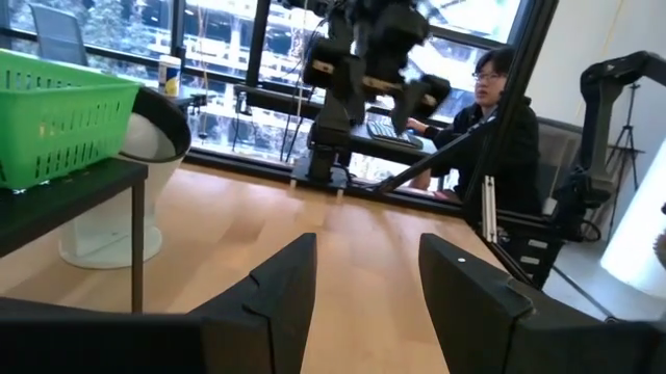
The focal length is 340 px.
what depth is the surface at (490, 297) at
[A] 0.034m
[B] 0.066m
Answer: [B] 0.066m
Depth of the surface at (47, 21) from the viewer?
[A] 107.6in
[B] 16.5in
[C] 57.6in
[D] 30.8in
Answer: [A] 107.6in
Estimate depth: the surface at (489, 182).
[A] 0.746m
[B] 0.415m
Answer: [A] 0.746m
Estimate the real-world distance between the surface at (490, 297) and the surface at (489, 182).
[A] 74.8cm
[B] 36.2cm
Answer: [A] 74.8cm
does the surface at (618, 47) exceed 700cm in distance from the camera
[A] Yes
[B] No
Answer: [B] No
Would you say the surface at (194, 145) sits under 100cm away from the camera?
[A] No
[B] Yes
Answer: [B] Yes
